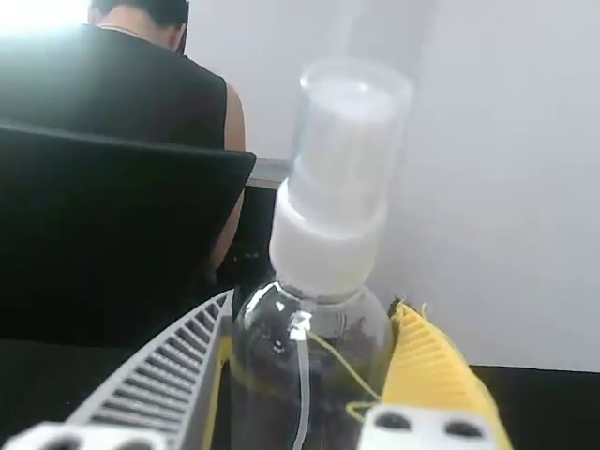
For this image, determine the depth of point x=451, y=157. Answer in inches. Approx. 40.4 inches
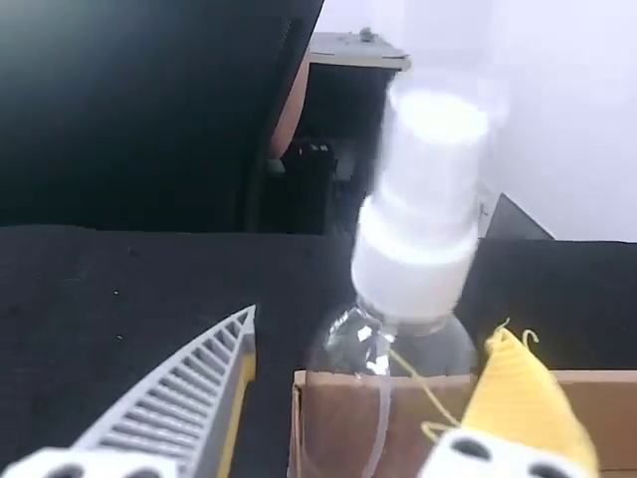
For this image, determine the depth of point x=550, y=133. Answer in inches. Approx. 39.4 inches
